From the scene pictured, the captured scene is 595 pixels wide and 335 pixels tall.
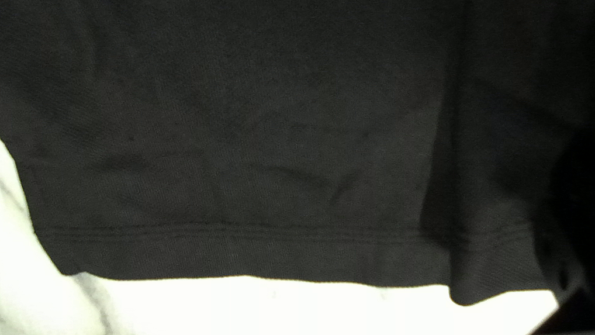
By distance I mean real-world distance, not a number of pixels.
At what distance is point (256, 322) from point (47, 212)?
0.081 metres

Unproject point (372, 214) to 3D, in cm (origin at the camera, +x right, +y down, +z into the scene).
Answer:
(2.2, 1.4, 18.3)

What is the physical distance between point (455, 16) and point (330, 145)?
48 mm

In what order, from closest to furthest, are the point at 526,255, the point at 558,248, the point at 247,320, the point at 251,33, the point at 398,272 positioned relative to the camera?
the point at 558,248, the point at 251,33, the point at 526,255, the point at 398,272, the point at 247,320

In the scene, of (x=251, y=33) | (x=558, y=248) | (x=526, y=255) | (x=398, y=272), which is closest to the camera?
(x=558, y=248)

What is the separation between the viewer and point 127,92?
16.9cm

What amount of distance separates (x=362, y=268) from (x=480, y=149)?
60 millimetres

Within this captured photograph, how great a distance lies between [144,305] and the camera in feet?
0.764

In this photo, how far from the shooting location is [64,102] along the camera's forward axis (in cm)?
17.3

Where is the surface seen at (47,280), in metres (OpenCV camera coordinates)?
(-0.089, 0.041, 0.232)

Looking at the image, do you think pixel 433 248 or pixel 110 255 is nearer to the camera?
pixel 433 248

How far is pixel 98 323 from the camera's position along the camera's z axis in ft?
0.802

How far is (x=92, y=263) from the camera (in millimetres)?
212

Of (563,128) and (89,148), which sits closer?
(563,128)

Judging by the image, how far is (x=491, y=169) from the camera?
15.7 centimetres

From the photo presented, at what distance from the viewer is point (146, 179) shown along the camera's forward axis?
0.618 feet

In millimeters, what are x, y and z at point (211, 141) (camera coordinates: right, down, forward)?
(-23, -7, 175)

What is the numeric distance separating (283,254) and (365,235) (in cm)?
2.8

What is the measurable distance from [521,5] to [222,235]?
11.0cm

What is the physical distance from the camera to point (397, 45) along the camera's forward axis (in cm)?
14.9

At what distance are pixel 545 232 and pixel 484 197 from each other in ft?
0.081

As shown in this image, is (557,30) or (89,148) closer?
(557,30)

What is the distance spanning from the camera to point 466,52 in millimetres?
145
